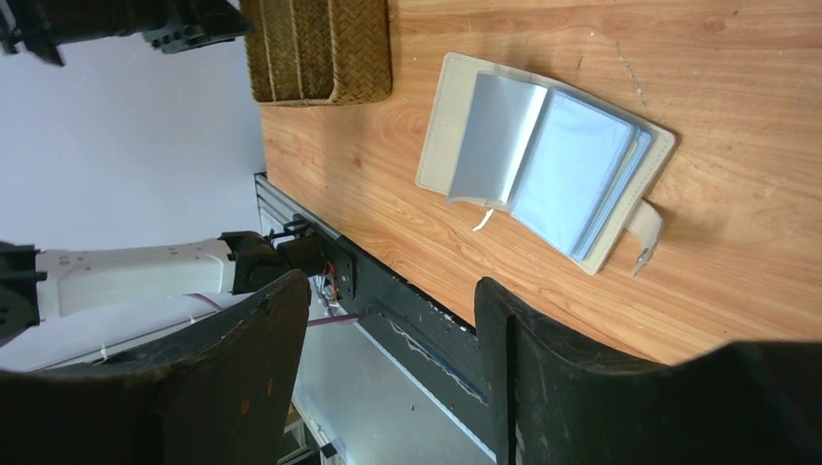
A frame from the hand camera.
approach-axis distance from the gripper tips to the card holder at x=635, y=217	8.5cm
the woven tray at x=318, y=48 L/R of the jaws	left
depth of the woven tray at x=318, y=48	45.7cm
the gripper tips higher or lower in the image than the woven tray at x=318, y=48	lower
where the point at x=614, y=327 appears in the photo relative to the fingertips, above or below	below
